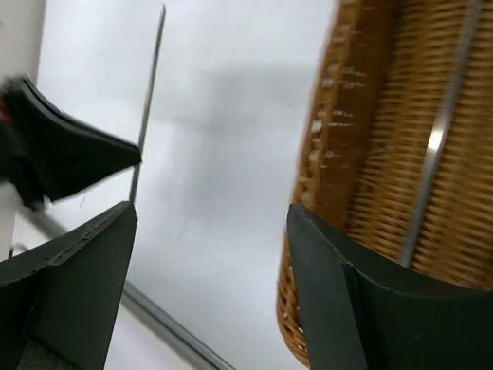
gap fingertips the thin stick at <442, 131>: 7.0 inches
